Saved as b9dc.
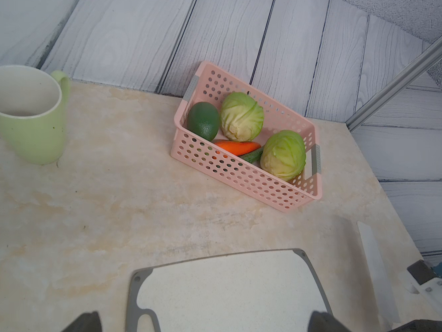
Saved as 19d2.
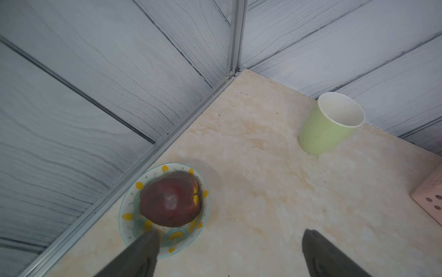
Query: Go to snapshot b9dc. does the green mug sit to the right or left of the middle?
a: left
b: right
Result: a
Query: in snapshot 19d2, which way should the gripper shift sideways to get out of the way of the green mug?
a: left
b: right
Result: a
